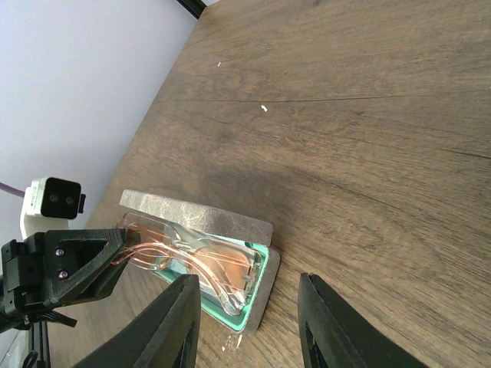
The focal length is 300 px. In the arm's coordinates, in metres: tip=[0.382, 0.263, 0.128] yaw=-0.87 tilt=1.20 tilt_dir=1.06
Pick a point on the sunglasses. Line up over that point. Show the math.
Sunglasses: pixel (201, 259)
Going straight down, the gripper lands at: (387, 336)
Error right in the picture ≈ -0.126 m
Error up in the picture ≈ 0.066 m
Picture right, in the arm's axes = (cos(yaw), sin(yaw)) = (cos(-0.87), sin(-0.87)) = (0.645, -0.764)
Picture up, in the arm's axes = (-sin(yaw), cos(yaw)) = (0.764, 0.645)
Move = error right × picture right + error up × picture up = -0.126 × (0.645, -0.764) + 0.066 × (0.764, 0.645) = (-0.031, 0.139) m
New position = tip + move = (0.382, 0.263) + (-0.031, 0.139) = (0.351, 0.402) m
Distance to move = √((-0.031)² + 0.139²) = 0.142 m
Lined up to begin with (within 0.02 m)? 0.142 ≥ 0.02, so no
